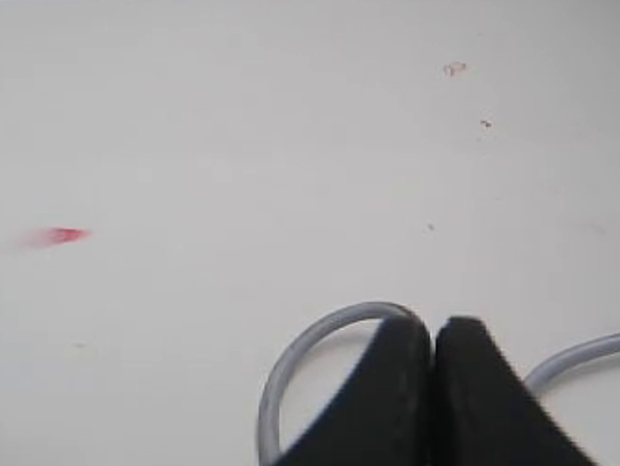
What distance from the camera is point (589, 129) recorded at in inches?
19.39

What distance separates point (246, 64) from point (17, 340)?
0.822 feet

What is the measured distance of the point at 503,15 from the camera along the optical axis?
2.027 ft

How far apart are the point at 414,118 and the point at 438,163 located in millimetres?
50

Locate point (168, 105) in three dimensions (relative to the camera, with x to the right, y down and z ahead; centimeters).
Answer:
(-8.2, -7.5, 54.8)

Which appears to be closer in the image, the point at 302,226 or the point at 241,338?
the point at 241,338

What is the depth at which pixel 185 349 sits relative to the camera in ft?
1.26

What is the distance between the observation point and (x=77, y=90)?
57.0cm

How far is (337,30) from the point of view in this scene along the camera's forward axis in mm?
614

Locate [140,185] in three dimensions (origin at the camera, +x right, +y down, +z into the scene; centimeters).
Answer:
(-8.6, -2.5, 48.2)

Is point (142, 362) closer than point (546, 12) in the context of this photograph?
Yes

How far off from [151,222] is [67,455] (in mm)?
137

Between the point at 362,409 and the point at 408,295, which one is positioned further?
the point at 408,295

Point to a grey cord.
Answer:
(291, 371)

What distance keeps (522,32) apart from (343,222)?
235 mm

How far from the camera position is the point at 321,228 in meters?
0.44

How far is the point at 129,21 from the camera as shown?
0.64m

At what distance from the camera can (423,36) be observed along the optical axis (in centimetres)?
59.9
